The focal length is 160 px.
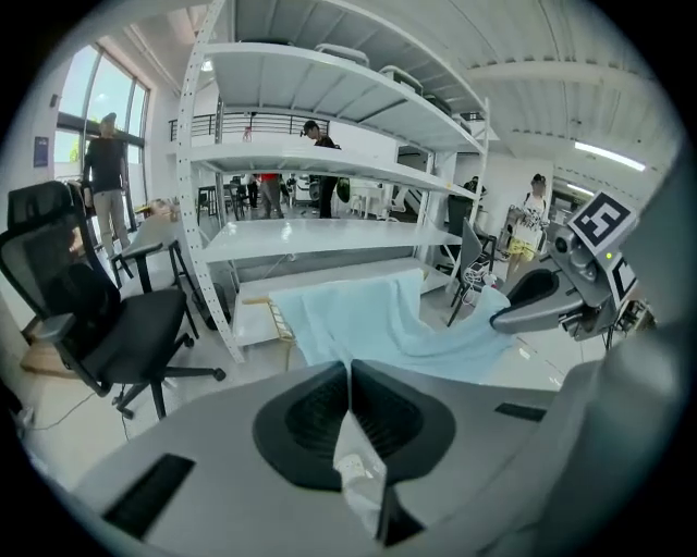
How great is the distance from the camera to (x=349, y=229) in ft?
3.321

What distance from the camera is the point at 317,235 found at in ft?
2.633

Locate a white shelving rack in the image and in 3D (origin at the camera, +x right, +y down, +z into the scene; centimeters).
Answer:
(327,235), at (-10.2, -20.5, 82.6)

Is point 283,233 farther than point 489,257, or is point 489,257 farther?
point 489,257

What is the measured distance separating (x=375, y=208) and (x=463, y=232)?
3.164 m

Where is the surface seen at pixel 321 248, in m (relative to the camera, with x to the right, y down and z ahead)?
(-0.115, -0.122, 0.735)

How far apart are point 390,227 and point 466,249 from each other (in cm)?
59.8

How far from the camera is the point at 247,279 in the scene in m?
1.184

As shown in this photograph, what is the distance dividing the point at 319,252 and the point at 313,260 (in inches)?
3.46

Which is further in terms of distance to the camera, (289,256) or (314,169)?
(289,256)

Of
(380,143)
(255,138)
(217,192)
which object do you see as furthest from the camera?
(255,138)

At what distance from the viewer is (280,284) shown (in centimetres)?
120.4

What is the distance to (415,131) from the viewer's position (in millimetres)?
981

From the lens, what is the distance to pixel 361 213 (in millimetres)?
4257

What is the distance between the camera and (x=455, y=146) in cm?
105.4

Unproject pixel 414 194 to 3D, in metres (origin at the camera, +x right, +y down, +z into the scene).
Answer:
(2.074, -2.513, 4.578)

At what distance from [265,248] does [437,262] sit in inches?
84.51

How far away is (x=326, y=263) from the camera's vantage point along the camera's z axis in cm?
149.9
